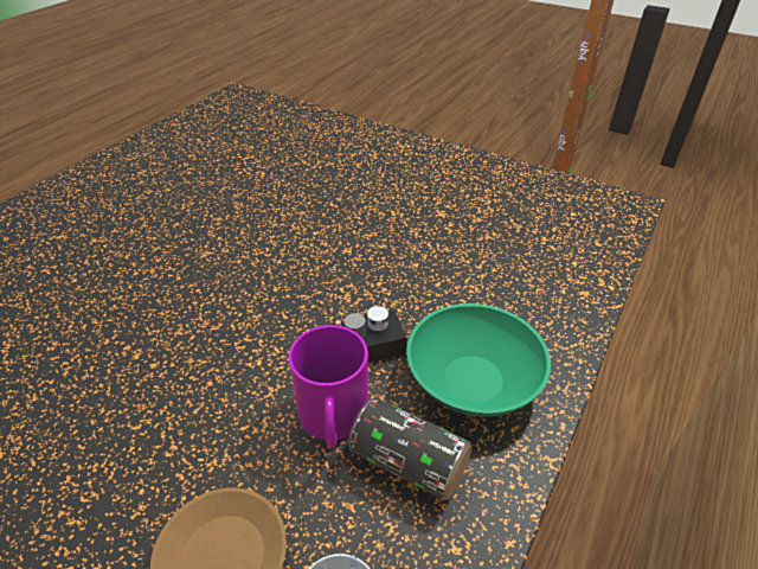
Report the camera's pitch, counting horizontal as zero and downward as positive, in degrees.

42 degrees

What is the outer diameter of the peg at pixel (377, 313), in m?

0.027 metres

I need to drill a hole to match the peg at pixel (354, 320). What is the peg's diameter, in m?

0.027 metres

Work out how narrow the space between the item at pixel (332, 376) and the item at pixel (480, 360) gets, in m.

0.052 metres

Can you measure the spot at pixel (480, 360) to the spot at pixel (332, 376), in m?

0.197 metres

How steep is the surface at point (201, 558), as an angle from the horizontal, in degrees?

0 degrees

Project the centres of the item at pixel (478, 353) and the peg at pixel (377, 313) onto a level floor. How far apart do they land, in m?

0.142 metres

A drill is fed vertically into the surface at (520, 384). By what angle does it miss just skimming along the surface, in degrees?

51 degrees

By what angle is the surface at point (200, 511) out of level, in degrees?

35 degrees

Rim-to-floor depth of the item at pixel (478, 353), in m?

0.049 metres

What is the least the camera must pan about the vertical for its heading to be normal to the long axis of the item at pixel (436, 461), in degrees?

30 degrees

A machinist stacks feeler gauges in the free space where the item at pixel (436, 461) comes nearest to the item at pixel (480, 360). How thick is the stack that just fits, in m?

0.028 metres

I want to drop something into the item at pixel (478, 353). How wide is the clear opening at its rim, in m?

0.165 metres

